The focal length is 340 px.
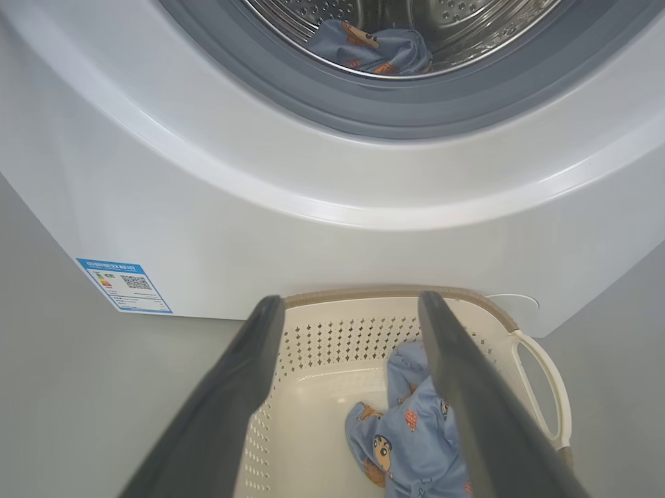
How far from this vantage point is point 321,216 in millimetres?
301

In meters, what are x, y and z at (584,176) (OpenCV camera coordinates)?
(0.199, -0.058, 0.247)

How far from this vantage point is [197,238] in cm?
33.3

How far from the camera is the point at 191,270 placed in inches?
14.83

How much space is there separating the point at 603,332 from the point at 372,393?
363 millimetres

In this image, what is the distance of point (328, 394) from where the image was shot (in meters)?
0.416

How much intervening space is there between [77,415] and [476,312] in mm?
453

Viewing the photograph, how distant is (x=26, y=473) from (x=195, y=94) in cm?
41.3

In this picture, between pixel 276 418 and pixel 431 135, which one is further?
pixel 276 418

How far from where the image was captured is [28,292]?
483 mm

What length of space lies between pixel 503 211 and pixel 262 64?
0.723 feet

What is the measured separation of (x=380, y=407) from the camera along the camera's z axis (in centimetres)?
41.0

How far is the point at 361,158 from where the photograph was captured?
26.8cm

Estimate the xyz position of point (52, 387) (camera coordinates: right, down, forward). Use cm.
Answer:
(-32.1, 16.0, 40.7)

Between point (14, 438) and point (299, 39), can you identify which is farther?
point (14, 438)

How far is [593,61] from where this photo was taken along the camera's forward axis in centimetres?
19.4

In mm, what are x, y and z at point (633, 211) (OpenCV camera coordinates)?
(261, -32, 266)

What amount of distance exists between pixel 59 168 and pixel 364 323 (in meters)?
0.316

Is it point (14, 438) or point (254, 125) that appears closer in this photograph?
point (254, 125)

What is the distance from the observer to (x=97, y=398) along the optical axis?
1.317ft
